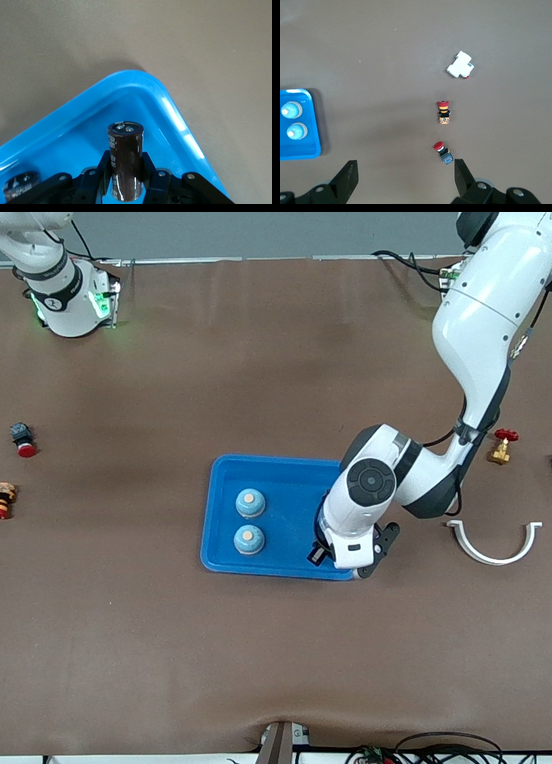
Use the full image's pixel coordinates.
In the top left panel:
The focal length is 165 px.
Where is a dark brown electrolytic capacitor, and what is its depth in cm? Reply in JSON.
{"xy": [125, 159], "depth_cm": 12.6}
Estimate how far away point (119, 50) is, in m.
0.16
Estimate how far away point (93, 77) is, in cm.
16.0
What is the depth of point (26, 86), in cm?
15.7
